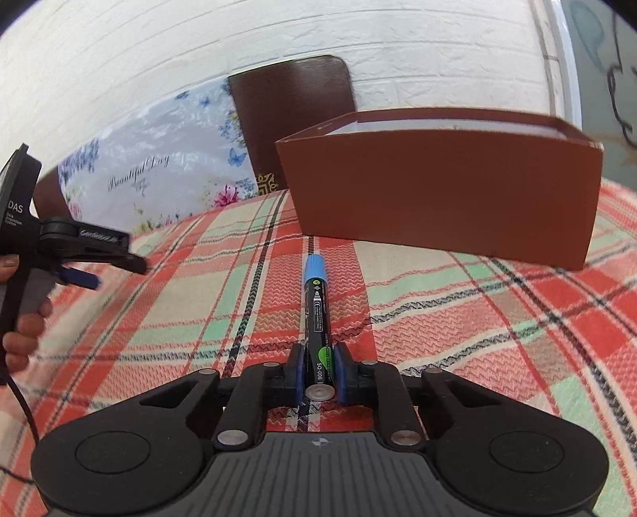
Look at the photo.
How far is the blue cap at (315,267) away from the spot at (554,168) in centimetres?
18.3 centimeters
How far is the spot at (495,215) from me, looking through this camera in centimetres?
18.9 centimeters
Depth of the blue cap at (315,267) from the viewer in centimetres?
20.3 centimeters
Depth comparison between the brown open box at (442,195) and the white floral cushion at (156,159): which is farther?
The white floral cushion
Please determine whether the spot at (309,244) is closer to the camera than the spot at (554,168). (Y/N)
N
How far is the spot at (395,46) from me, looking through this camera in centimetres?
40.0 centimeters
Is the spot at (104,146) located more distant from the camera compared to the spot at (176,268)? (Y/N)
Y
